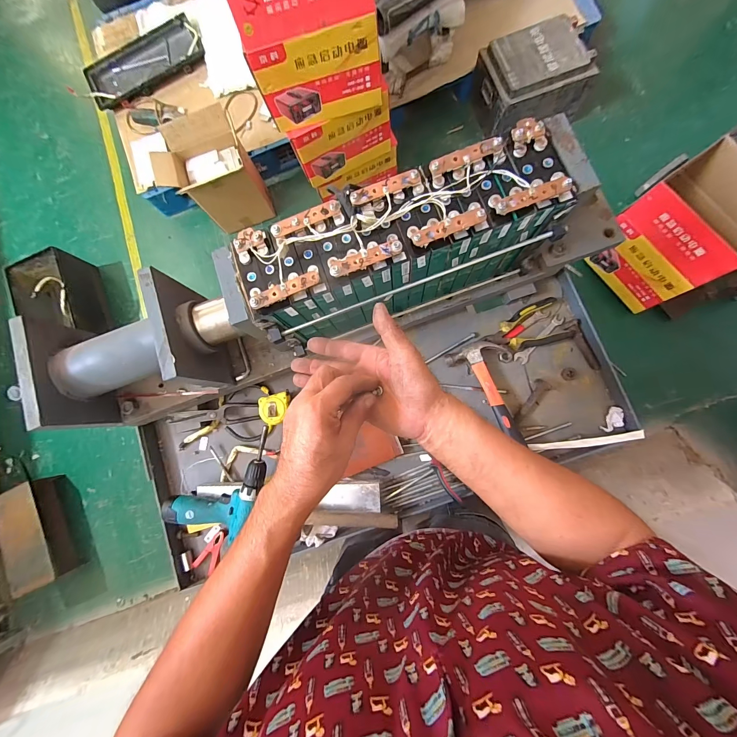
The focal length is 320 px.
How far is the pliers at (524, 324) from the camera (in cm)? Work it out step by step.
Edge pixels: (483, 339), (566, 317)
Actual size across the line of sight ≈ 19.2 cm
Size in pixels = √((566 - 483)² + (339 - 317)²) = 86 px
Depth = focal length × actual size / size in pixels = 320 × 19.2 / 86 = 71.4 cm
